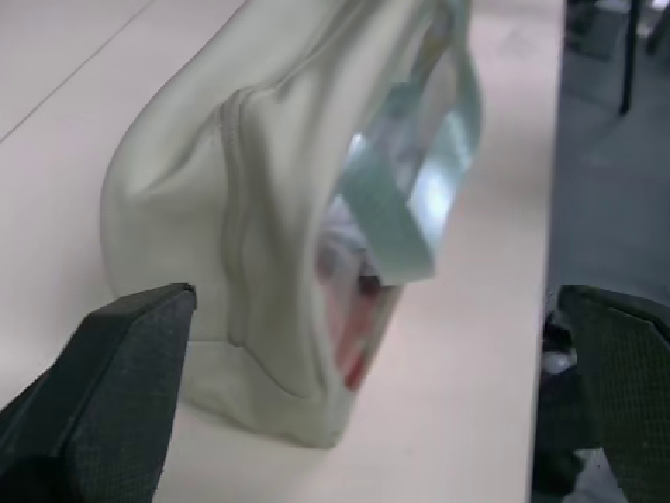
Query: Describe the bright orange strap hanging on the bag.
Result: The strap hanging on the bag is not orange; it is a pale mint or light blue-green.
Query: Give me the range from the camera to the pouch located at column 286, row 205. Answer in a sentence.
Result: Relative to the camera, the pouch located at column 286, row 205 sits at a depth of 15.6 centimetres.
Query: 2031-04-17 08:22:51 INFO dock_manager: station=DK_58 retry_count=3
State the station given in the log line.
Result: DK_58
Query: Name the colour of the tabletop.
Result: Off-white, slightly pinkish
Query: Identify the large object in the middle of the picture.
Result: It is a soft, pale bag with a strap and a see-through side.
Query: What distance separates the pouch located at column 286, row 205 from pixel column 355, row 458? Answer in a sentence.
Result: The distance from the pouch located at column 286, row 205 to pixel column 355, row 458 is 14.4 centimetres.
